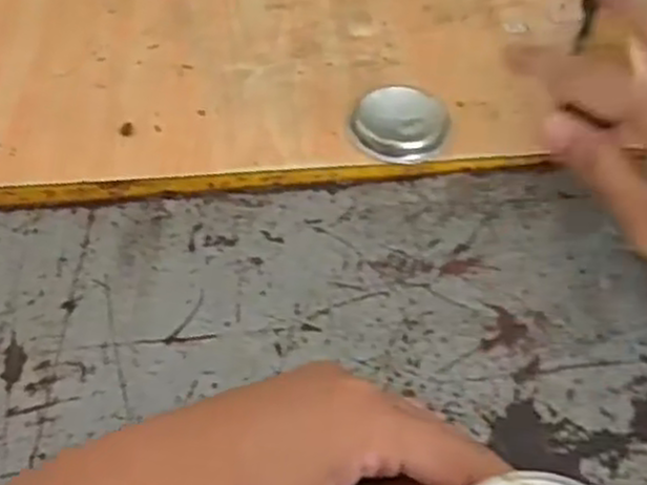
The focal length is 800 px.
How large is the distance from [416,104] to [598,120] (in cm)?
9.6

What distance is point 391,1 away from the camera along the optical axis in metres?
0.46

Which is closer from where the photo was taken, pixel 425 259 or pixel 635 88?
pixel 635 88

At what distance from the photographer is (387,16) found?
0.45 meters

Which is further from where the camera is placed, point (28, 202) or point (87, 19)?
point (87, 19)

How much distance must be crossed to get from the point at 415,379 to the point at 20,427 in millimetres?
149

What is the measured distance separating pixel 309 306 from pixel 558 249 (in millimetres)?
110

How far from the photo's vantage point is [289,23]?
444mm

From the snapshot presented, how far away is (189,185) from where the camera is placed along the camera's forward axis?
372 mm

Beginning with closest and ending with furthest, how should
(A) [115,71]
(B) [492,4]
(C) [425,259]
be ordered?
(C) [425,259] → (A) [115,71] → (B) [492,4]

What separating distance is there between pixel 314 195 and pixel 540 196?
4.06 inches

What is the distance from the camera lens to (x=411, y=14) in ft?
1.49

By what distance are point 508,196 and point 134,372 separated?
0.18 m

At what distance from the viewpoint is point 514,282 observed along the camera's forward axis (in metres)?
0.34

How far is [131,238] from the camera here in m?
0.35

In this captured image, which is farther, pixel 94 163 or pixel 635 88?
pixel 94 163

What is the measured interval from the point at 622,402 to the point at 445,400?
0.07m

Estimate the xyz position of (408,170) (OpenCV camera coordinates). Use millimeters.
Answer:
(39, -34, 377)

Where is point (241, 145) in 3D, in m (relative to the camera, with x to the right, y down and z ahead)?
(-0.040, -0.047, 0.381)

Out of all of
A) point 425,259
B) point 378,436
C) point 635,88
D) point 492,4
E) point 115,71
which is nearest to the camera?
point 378,436

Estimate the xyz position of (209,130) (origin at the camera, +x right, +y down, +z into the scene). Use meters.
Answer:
(-0.056, -0.055, 0.388)

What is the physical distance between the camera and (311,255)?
348 mm

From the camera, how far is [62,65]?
1.377ft
